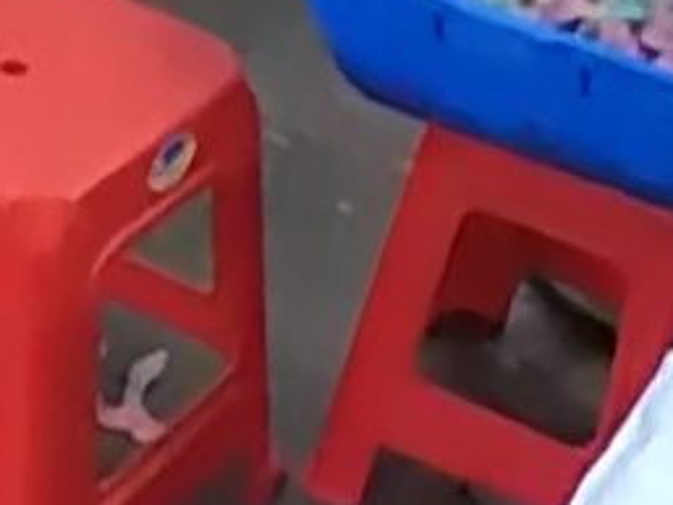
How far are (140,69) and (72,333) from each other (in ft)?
0.69

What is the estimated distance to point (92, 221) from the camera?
1390 millimetres

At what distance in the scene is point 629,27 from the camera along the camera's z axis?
1.44m

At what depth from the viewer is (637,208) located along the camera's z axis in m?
1.47

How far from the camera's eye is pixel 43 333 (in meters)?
1.40

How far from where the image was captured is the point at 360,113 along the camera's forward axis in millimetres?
2163

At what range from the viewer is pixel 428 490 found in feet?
5.55

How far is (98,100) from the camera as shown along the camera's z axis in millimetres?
1384

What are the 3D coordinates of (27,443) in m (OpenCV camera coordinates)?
(-0.241, 0.149, 1.436)

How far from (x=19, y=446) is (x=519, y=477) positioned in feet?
1.53

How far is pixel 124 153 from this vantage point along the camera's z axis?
4.440 ft

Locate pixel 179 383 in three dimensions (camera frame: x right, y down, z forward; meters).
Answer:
(-0.153, 0.128, 1.794)

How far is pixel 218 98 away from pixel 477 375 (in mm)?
950

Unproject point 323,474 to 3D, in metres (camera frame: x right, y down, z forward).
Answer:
(-0.012, 0.209, 1.724)

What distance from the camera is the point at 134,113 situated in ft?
4.54
